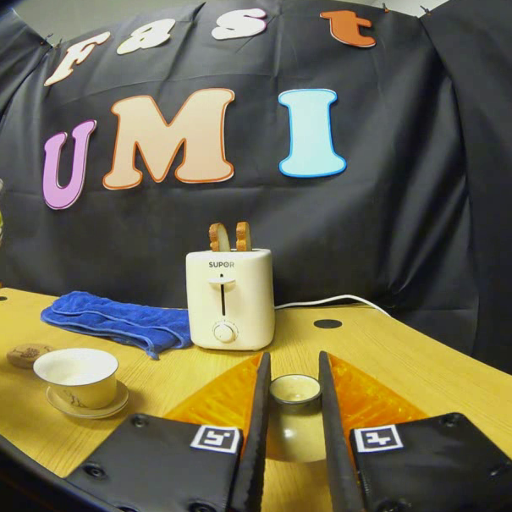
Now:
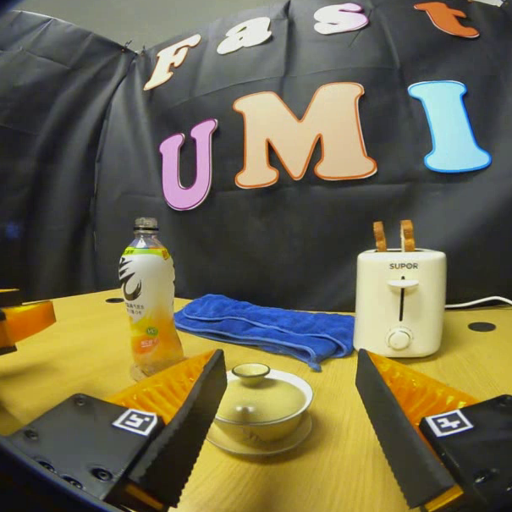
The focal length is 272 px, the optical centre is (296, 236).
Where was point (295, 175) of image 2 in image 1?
[157, 178]
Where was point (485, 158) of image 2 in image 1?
[340, 164]
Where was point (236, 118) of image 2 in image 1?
[113, 119]
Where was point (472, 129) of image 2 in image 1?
[333, 135]
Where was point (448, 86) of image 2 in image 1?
[318, 94]
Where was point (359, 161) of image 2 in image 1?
[217, 165]
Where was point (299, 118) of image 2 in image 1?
[168, 122]
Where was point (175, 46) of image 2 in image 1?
[84, 43]
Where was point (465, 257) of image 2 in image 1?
[312, 257]
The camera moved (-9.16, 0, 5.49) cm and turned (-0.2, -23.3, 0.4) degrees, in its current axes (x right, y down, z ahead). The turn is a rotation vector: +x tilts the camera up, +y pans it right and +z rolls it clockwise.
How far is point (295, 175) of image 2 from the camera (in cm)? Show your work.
Same point in image 1: (157, 178)
Lens distortion: too large to triangulate
Estimated depth: about 72.2 cm
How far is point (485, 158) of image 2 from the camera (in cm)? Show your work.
Same point in image 1: (340, 164)
Lens distortion: too large to triangulate
Estimated depth: about 55.4 cm
